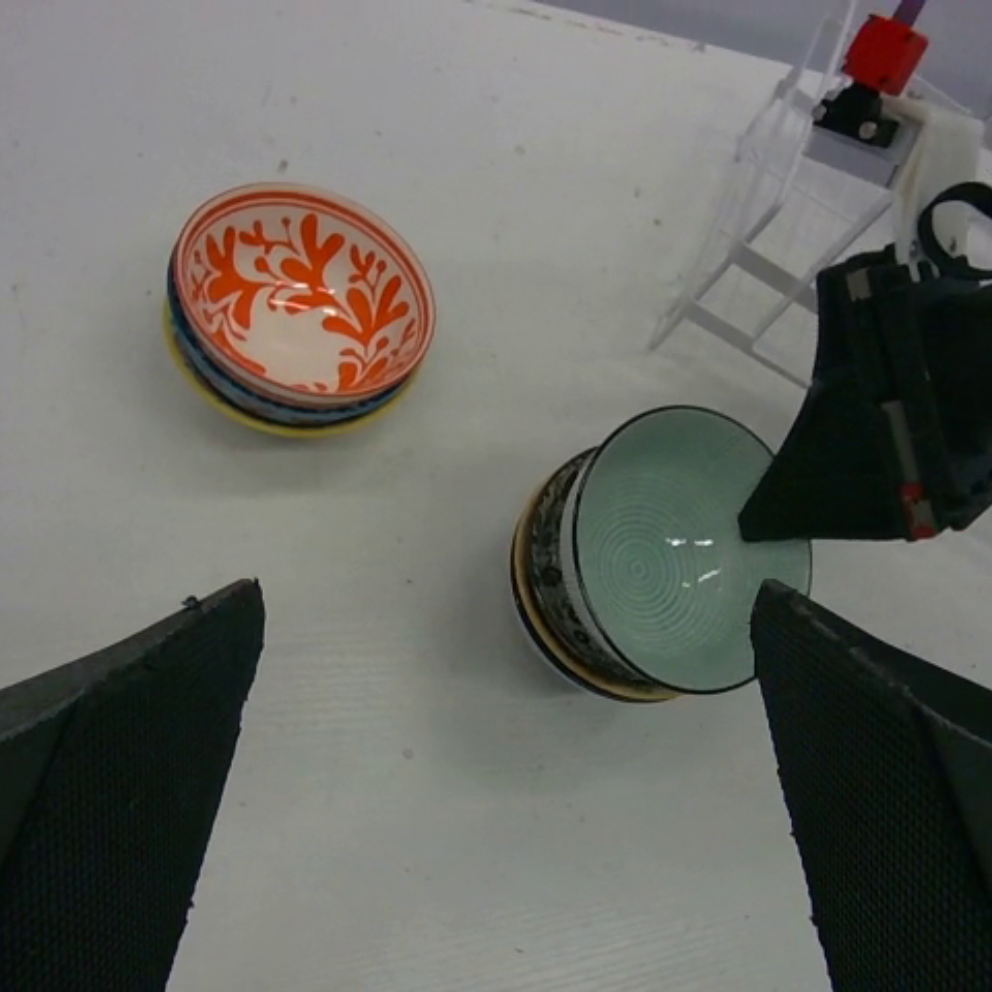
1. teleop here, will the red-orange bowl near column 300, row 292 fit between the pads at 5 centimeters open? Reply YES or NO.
NO.
